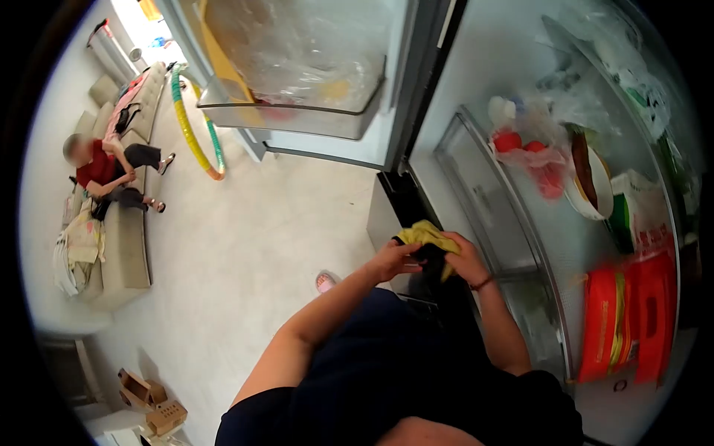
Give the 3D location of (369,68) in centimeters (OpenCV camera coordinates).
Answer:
(0.3, -17.6, 21.8)

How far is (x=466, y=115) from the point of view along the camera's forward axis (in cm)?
39.1

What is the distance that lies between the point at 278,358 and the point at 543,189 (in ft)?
1.649

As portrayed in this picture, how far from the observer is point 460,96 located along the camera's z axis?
1.184 feet

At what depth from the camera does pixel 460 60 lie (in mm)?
284

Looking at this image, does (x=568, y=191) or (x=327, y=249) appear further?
(x=327, y=249)

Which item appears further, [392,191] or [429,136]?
[392,191]

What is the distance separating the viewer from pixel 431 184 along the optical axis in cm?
58.9

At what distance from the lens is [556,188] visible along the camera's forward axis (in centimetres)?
31.0

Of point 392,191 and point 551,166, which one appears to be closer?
point 551,166

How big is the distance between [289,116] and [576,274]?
0.603m

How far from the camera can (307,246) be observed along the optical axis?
1414 mm

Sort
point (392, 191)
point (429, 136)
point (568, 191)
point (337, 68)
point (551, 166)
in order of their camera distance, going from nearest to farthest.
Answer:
1. point (337, 68)
2. point (551, 166)
3. point (568, 191)
4. point (429, 136)
5. point (392, 191)

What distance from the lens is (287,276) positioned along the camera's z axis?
1.358 meters

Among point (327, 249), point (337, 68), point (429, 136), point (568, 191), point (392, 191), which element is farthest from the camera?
point (327, 249)

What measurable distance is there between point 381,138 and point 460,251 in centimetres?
29.3

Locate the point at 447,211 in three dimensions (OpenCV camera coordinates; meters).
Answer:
(0.209, -0.032, 0.569)

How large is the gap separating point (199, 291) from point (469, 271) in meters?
1.672

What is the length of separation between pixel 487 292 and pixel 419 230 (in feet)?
0.651

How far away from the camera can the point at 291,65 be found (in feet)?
0.697

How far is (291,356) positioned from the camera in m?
0.253

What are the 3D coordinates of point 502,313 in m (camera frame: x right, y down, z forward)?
(0.262, 0.173, 0.364)

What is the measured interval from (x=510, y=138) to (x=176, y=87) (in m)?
1.332
